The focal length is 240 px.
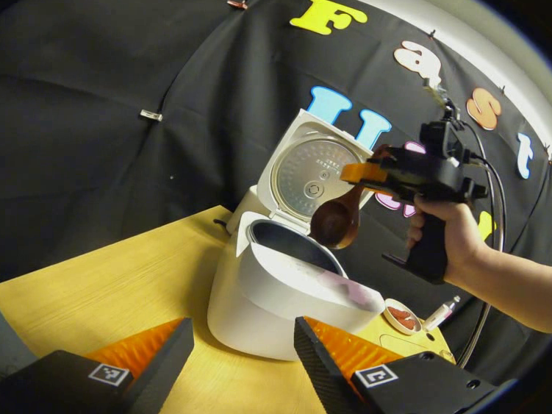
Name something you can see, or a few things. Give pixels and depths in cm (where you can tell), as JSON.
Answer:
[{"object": "brown wooden spoon", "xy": [336, 220]}, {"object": "yellow table", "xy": [123, 290], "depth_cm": 28.6}, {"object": "white rice cooker", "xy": [278, 290], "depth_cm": 23.9}, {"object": "dark inner pot", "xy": [293, 244], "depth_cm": 50.7}]

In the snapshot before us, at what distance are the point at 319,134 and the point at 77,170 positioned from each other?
72.3 cm

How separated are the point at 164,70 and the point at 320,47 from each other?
627mm

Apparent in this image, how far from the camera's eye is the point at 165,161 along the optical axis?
835 mm

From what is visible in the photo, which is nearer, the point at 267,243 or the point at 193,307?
the point at 193,307

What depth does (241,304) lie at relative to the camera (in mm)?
254

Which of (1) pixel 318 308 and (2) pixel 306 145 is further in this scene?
(2) pixel 306 145

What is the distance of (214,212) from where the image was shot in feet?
2.585

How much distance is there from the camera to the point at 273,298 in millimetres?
242

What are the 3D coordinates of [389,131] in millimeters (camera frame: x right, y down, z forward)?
(441, -321, 782)

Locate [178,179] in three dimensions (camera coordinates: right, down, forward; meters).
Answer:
(-0.387, -0.130, 0.873)

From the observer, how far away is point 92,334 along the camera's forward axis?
0.598 ft

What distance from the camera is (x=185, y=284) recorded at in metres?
0.387

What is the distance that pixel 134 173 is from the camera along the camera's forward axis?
2.607ft

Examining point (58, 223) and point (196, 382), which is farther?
point (58, 223)

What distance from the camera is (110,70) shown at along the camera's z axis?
0.449m

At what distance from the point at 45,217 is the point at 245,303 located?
750 mm

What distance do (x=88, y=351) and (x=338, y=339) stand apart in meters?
0.279
